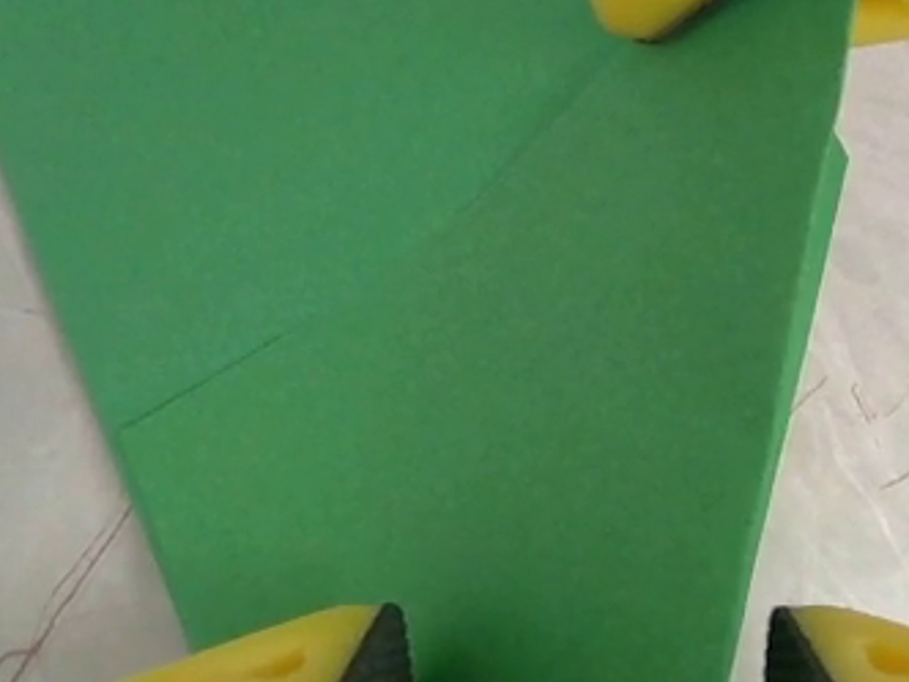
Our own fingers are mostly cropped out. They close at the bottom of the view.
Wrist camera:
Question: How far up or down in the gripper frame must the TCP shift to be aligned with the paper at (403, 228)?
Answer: Up by 28 mm.

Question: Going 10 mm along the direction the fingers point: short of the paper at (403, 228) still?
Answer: Yes.

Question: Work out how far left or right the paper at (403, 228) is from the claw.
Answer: Left by 18 mm.

